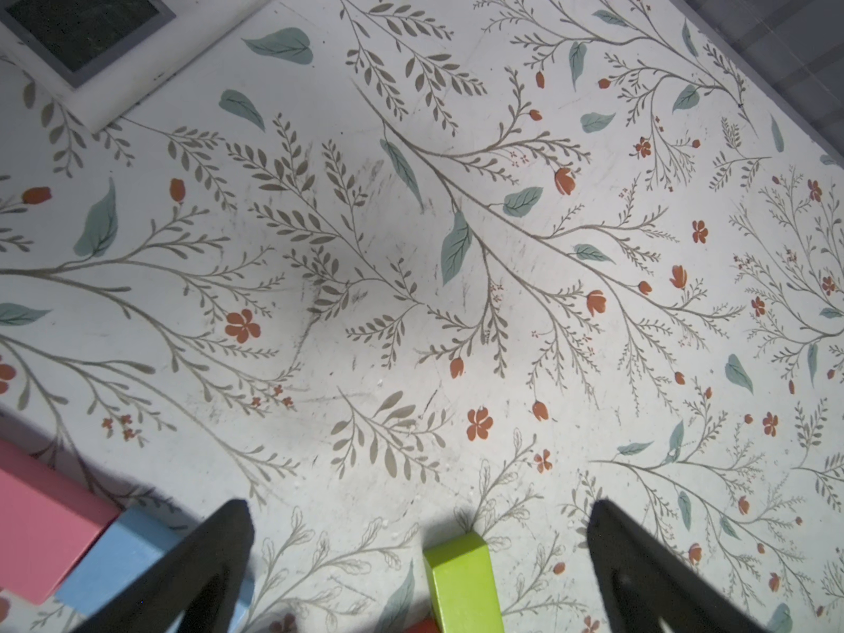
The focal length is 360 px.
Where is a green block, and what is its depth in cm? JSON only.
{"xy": [460, 586], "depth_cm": 16.7}
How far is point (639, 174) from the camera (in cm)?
24.3
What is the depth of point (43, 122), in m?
0.148
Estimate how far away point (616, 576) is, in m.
0.083
